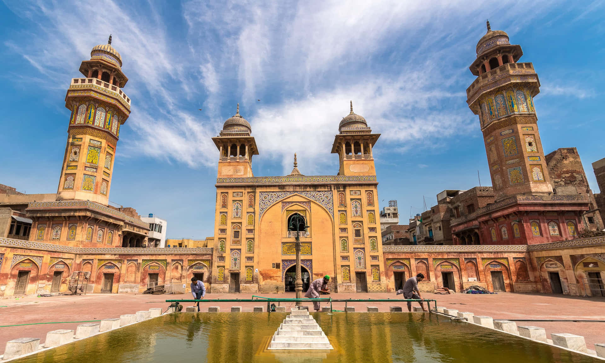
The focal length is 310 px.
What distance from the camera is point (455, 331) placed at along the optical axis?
720cm

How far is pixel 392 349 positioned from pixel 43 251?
85.0 ft

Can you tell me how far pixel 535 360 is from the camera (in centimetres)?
486

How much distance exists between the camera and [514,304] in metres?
15.2

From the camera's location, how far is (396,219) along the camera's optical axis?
65.9 meters

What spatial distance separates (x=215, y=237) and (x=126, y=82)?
787 inches

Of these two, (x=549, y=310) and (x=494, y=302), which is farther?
(x=494, y=302)

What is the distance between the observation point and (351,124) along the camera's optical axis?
2897cm

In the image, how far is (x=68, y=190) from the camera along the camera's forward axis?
26094mm

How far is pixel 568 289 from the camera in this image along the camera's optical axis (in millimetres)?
20250

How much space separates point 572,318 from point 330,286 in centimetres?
1518

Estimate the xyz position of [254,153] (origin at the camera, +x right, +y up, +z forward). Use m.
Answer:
(-4.78, 2.79, 30.97)

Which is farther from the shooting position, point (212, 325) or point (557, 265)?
point (557, 265)

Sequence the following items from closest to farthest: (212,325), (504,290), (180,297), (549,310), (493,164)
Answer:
(212,325) < (549,310) < (180,297) < (504,290) < (493,164)

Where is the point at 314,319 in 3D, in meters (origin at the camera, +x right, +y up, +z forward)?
(0.36, -3.94, 8.97)

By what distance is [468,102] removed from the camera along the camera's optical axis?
31234mm

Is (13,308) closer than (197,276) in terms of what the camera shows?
Yes

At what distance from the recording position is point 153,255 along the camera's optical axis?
989 inches

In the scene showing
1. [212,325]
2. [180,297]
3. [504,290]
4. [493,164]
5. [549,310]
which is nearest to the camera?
[212,325]

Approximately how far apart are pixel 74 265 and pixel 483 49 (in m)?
40.4

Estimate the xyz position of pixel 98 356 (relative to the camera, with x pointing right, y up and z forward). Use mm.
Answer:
(-3342, -2868, 5121)

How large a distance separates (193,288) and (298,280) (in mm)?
4066

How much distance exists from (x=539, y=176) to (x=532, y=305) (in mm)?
14641
